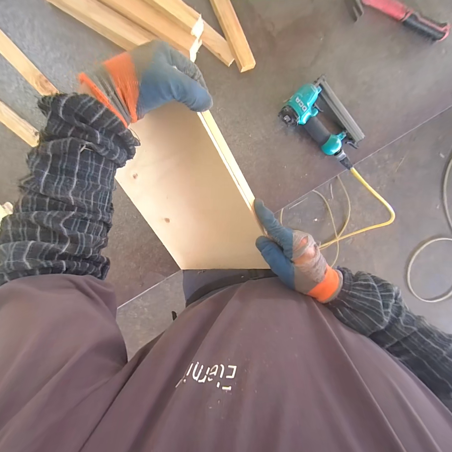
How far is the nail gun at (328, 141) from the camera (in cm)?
56.5
